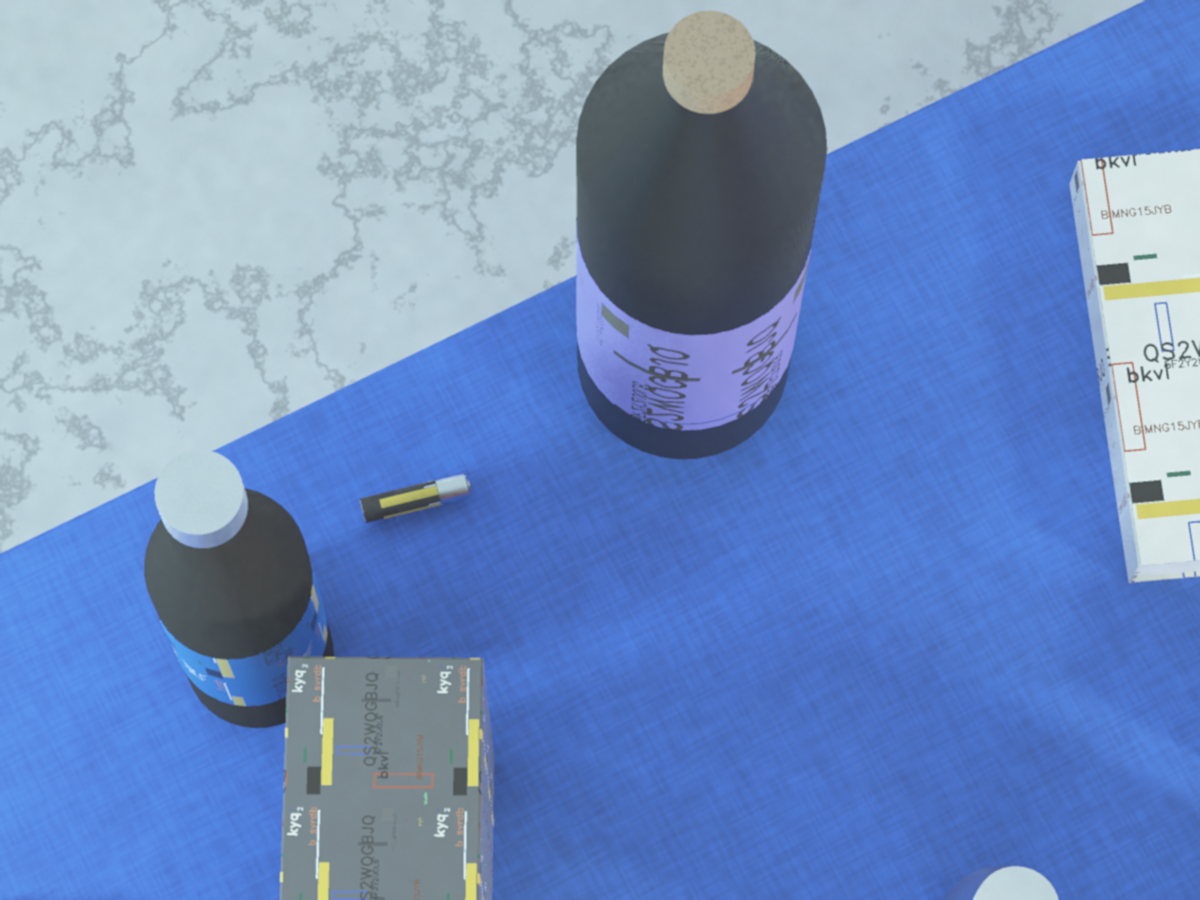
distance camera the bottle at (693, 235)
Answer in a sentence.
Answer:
In this image, the depth of the bottle at (693, 235) is roughly 118 cm.
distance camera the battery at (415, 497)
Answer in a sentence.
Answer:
In this image, the depth of the battery at (415, 497) is roughly 140 cm.
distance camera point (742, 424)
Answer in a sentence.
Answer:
In this image, the depth of point (742, 424) is roughly 139 cm.
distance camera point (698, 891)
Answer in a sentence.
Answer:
In this image, the depth of point (698, 891) is roughly 136 cm.
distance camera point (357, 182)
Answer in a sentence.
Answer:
In this image, the depth of point (357, 182) is roughly 231 cm.
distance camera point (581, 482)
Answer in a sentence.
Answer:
In this image, the depth of point (581, 482) is roughly 141 cm.
